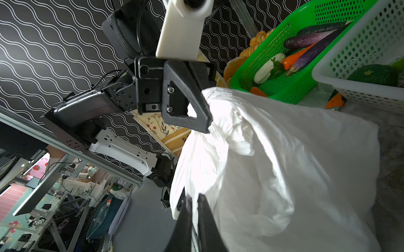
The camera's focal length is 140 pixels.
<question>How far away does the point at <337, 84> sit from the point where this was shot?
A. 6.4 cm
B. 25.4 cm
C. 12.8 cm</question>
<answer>B. 25.4 cm</answer>
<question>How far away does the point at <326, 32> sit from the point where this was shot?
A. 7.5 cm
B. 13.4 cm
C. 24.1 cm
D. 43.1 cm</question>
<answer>D. 43.1 cm</answer>
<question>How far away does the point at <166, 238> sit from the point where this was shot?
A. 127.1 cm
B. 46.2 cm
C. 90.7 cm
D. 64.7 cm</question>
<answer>B. 46.2 cm</answer>
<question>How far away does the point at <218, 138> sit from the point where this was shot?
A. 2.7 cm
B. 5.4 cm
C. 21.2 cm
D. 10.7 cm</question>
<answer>D. 10.7 cm</answer>
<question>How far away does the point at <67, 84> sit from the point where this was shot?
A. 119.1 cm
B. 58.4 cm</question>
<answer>B. 58.4 cm</answer>
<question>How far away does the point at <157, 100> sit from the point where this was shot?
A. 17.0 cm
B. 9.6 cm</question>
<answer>A. 17.0 cm</answer>
